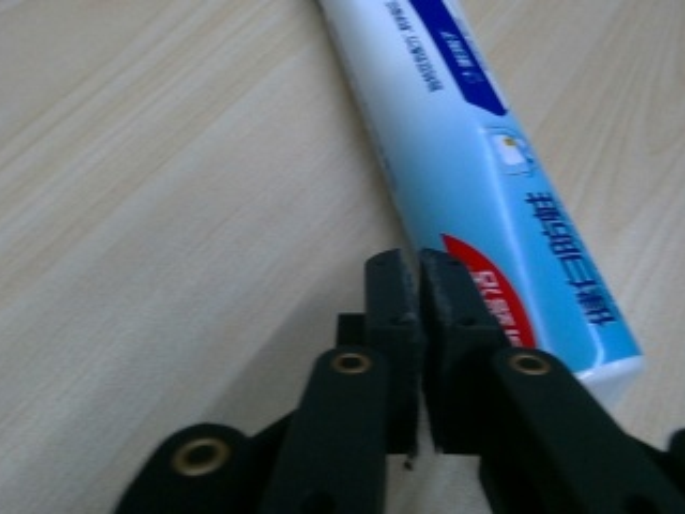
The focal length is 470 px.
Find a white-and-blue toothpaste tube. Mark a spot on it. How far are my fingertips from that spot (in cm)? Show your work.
Where the fingertips would meet: at (410, 288), depth ≈ 11.4 cm
White-and-blue toothpaste tube: at (478, 206), depth ≈ 9.7 cm
Forward = object depth - fingertip depth = 9.7 - 11.4 = -1.7 cm
Right of the fingertips ≈ 1.3 cm
Down from the fingertips ≈ -1.8 cm
Total distance = √(forward² + right² + down²) = √((-1.7)² + 1.3² + (-1.8)²) = 2.8 cm
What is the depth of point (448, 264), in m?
0.090
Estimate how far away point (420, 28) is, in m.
0.127
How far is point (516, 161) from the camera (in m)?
0.100
